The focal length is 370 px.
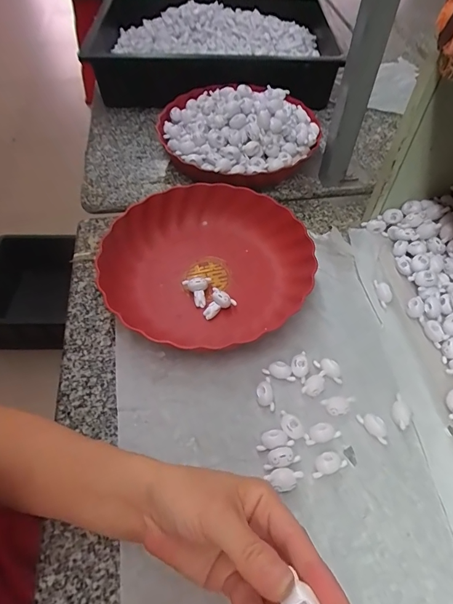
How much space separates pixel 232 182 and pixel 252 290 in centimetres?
16.2

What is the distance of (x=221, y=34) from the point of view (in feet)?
2.48

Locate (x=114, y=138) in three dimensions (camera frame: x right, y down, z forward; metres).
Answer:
(-0.196, -0.288, 0.657)

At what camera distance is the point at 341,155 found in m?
0.53

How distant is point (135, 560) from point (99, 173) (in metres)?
0.51

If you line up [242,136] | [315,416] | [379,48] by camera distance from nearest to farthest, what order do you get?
1. [315,416]
2. [379,48]
3. [242,136]

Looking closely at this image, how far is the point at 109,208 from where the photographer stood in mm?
553

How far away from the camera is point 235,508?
0.22 m

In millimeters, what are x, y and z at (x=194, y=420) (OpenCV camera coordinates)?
(-31, 116, 366)

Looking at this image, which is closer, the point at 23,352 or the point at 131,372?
the point at 131,372

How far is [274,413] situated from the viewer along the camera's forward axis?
369 millimetres

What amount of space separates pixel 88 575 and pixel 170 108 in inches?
24.60

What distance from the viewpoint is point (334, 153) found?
53.2 centimetres

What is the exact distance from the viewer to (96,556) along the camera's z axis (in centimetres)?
30.3

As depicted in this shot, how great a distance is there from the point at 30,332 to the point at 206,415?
3.247 ft

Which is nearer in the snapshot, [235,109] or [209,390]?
[209,390]

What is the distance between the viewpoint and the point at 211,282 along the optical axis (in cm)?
46.1

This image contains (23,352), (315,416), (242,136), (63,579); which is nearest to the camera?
(63,579)

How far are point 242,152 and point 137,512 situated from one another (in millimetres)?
447

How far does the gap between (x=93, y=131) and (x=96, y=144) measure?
3.9cm

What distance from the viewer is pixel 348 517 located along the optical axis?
1.051 ft

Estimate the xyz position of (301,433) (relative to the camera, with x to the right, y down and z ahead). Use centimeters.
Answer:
(7.1, 12.5, 35.3)

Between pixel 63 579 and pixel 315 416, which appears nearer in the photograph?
pixel 63 579
